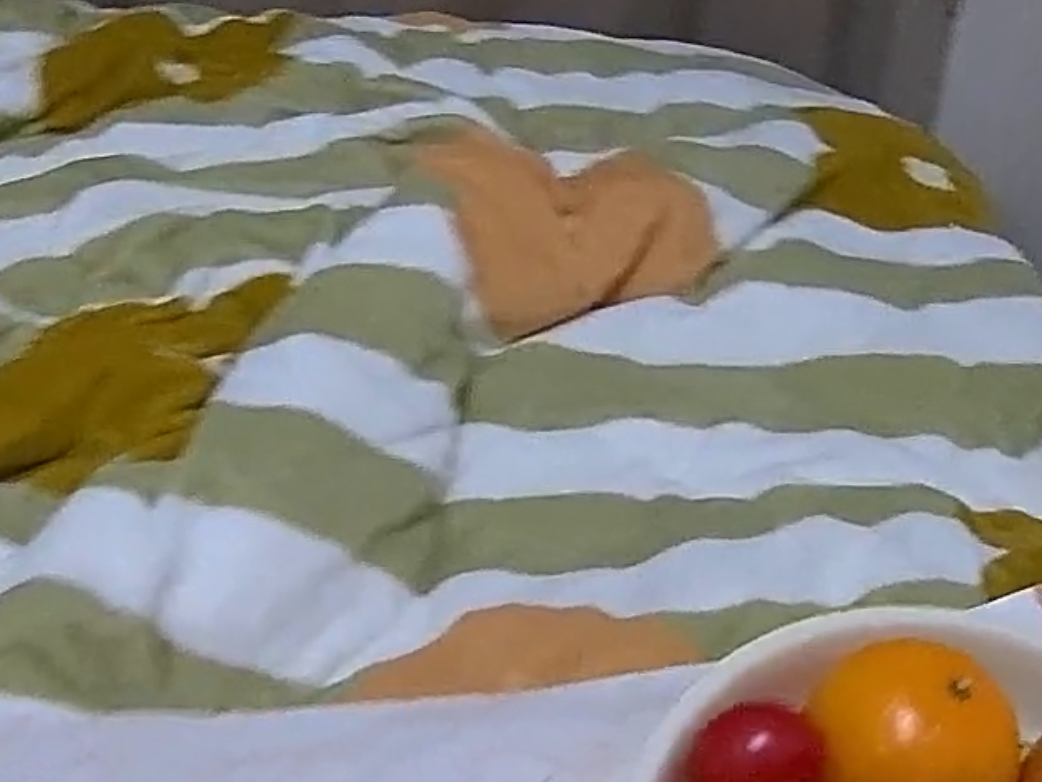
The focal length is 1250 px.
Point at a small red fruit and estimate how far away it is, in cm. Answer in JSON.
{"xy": [761, 752], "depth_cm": 28.4}
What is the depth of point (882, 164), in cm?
99.1
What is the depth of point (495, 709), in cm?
36.5
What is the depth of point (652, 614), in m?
0.58
